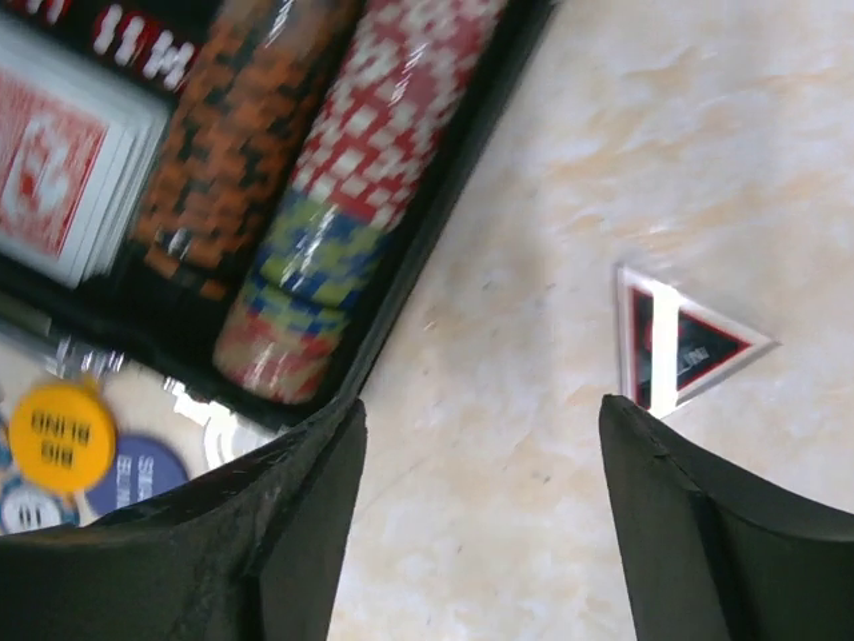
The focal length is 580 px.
Moving straight along its axis, the tool tip reaches the level of the red deck located at (22,147) after 98 millimeters.
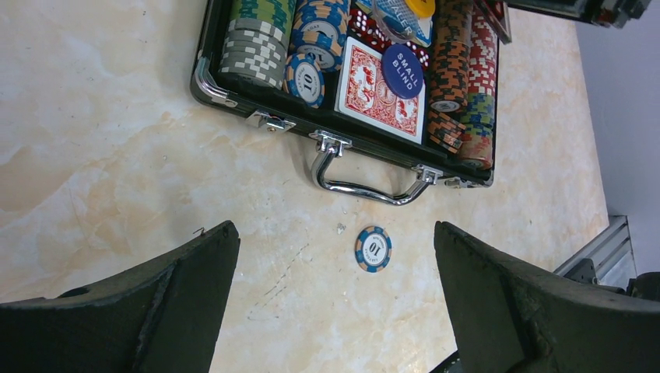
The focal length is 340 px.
Moving straight along its axis, the tool tip reaches the level of the case handle located at (363,190) after 98 millimeters.
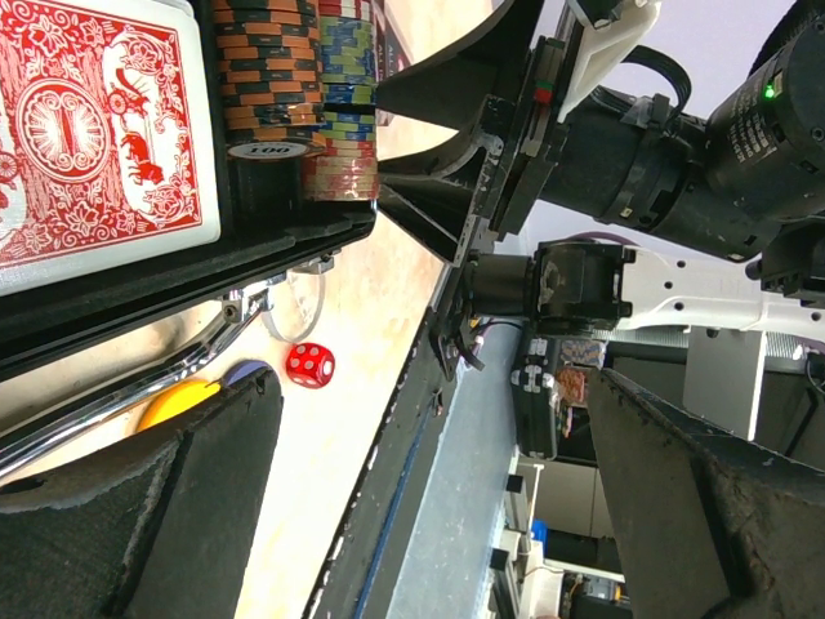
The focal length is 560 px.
Moving straight along its axis, the tool tip reaches the level of the red die located at (310,364) after 73 millimeters.
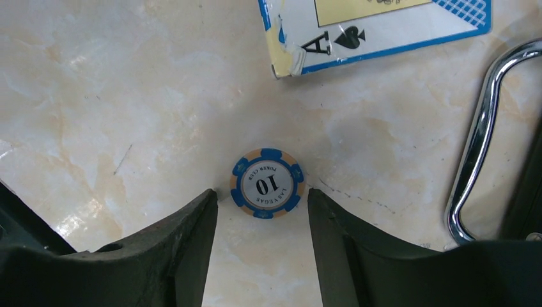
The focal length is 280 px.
Moving straight along its axis, the tool tip reaches the level of the blue card deck located at (378,26) after 31 millimeters.
